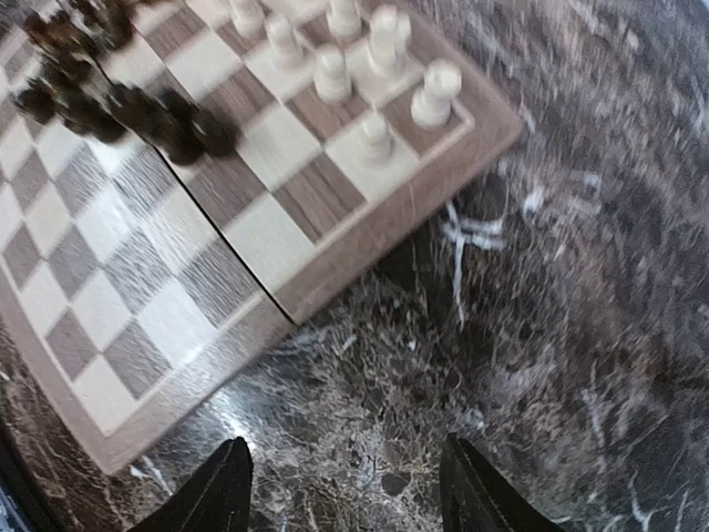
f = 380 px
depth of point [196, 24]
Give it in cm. 16.0 cm
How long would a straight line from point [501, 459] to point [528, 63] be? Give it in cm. 22.9 cm
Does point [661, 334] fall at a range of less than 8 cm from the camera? nope
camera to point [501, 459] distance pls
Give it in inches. 7.2 in
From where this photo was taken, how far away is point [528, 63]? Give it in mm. 184 mm
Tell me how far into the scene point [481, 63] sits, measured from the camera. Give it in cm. 18.5 cm
